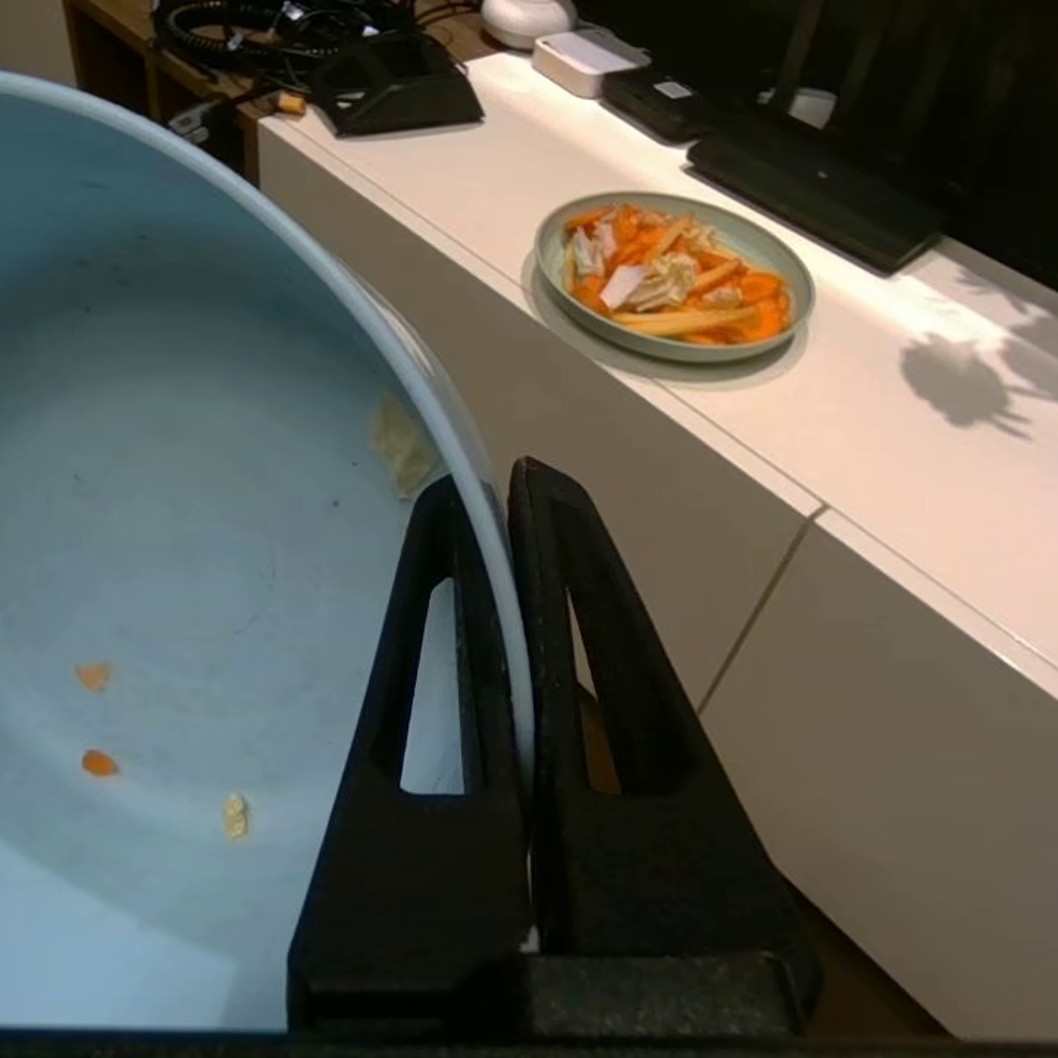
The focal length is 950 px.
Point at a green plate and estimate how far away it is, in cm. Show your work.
Location: (750, 240)
Edge pixels: (536, 244), (810, 312)
Size in the image = √((810 − 536)² + (312 − 244)²) = 282 px
Actual size ≈ 20.1 cm
Distance = focal length × actual size ÷ size in the image = 950 × 20.1 ÷ 282 = 67.7 cm
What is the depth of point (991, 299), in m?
0.736
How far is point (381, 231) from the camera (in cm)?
75.4
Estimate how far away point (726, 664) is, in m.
0.670
